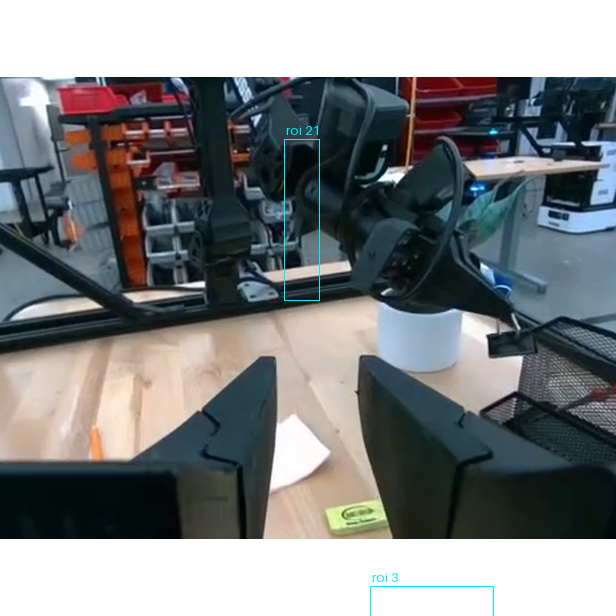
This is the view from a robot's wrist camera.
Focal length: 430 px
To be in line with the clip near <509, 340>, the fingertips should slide 18.9 centimetres right.
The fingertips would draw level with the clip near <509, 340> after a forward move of 23.5 centimetres.
